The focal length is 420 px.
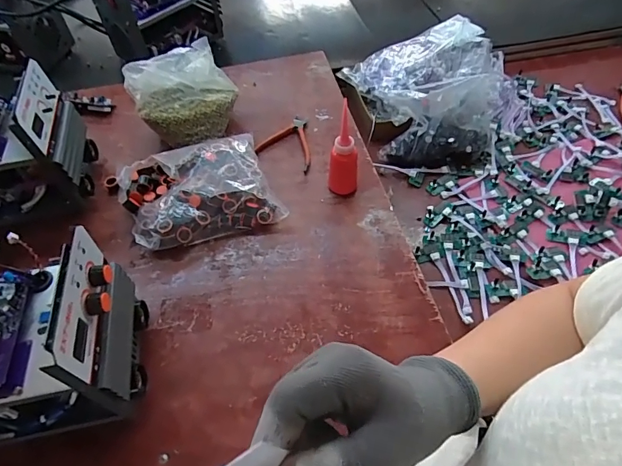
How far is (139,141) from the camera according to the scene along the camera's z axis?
78.3cm

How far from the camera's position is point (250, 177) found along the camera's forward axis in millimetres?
664

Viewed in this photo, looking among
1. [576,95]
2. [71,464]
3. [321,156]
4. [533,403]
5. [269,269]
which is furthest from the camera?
[576,95]

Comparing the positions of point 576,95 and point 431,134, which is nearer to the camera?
point 431,134

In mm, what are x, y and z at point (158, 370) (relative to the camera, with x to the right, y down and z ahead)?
(-195, 175, 534)

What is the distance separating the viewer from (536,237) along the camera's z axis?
28.80 inches

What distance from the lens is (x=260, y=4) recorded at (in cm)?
118.6

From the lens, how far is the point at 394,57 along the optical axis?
90.9 centimetres

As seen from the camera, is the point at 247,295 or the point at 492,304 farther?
the point at 492,304

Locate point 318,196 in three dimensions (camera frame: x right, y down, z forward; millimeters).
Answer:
(13, -60, 696)

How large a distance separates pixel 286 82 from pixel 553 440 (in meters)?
0.803

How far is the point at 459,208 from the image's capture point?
778mm

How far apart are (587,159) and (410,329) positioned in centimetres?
57.9

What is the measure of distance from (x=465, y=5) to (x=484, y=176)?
0.639 m

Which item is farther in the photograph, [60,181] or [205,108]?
[205,108]

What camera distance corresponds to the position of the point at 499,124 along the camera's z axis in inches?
35.04

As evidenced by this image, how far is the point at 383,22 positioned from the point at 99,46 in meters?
0.744

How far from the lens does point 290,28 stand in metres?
1.100

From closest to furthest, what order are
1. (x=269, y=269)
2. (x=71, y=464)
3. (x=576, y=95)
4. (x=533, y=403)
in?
(x=533, y=403) < (x=71, y=464) < (x=269, y=269) < (x=576, y=95)

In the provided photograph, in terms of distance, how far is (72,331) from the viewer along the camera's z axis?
0.380 m

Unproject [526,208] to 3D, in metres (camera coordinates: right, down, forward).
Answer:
(0.397, -0.046, 0.771)

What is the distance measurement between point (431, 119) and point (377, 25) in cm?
43.5

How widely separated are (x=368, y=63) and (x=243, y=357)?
2.346ft
